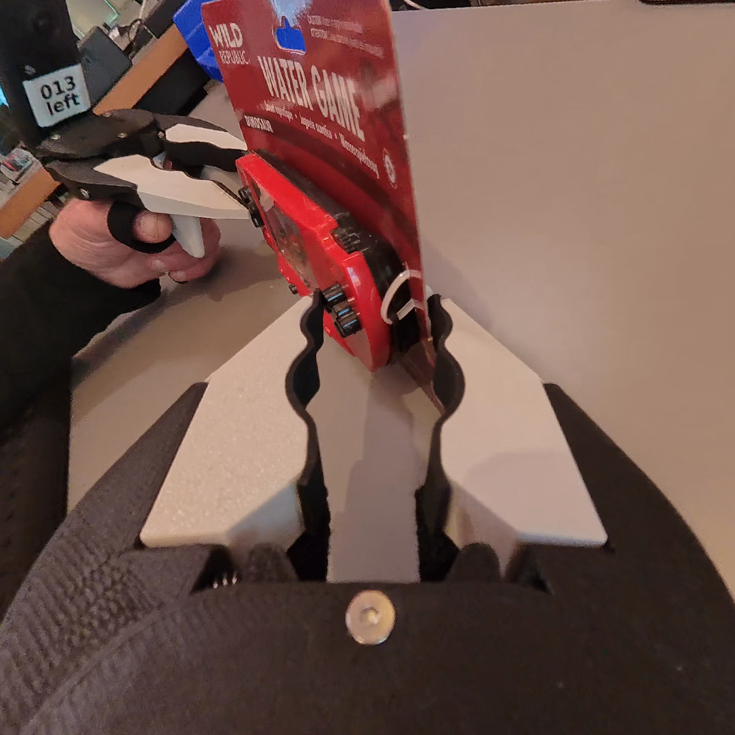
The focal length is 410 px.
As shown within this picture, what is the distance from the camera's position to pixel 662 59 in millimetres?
193

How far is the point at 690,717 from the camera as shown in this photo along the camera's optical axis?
0.044 metres

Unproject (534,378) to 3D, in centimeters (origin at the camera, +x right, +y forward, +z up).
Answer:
(3.9, 9.4, -0.2)

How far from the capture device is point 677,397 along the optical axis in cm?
13.5

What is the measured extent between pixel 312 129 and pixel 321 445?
143mm

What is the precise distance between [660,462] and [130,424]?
1.094 ft

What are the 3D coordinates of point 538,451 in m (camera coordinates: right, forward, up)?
(0.032, 0.077, -0.015)

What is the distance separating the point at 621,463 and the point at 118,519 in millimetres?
86

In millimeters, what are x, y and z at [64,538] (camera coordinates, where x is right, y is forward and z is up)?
(-46, 65, -25)

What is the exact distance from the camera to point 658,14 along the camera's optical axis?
0.677ft

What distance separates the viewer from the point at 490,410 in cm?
8.6

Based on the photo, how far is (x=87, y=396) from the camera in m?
0.381

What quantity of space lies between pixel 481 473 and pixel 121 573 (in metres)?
0.057

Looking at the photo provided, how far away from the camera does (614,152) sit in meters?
0.186

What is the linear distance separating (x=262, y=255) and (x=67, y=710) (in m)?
0.312

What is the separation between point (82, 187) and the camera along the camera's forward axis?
233mm

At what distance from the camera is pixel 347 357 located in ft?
0.739
